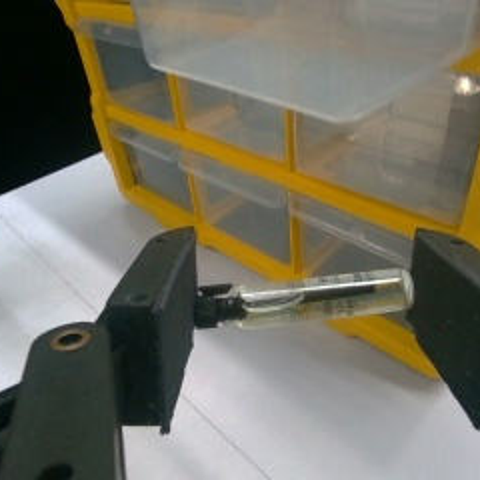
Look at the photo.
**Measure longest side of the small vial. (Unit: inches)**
It's about 1.4 in long.

